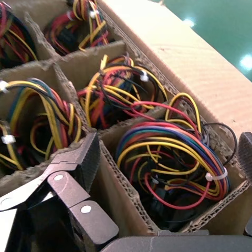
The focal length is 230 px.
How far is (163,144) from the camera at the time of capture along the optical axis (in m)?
0.165

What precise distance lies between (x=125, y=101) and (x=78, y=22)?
0.155 m

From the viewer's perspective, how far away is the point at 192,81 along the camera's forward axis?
0.687 ft

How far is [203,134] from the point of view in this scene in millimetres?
178

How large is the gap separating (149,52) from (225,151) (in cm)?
12.1

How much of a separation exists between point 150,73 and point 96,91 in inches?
2.05

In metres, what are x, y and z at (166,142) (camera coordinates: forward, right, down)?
(0.167, 0.030, 0.012)

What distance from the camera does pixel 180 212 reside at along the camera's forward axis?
0.564 ft

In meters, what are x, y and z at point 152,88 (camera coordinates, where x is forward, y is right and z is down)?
(0.206, 0.024, -0.034)

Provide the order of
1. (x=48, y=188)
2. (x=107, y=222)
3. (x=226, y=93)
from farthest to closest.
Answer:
(x=226, y=93)
(x=48, y=188)
(x=107, y=222)

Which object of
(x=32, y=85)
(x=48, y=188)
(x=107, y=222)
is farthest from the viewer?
(x=32, y=85)

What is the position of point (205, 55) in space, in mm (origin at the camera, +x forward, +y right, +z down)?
(267, 96, -85)

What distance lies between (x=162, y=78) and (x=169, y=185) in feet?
0.323

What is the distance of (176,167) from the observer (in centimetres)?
18.2

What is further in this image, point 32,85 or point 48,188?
point 32,85

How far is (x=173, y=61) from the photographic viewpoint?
22.4 cm

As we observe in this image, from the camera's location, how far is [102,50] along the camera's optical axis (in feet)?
0.763

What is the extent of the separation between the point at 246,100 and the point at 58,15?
0.239 meters

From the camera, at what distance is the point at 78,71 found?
0.231 meters

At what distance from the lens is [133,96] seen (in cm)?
18.6

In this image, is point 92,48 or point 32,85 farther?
point 92,48

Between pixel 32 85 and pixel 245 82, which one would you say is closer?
pixel 32 85
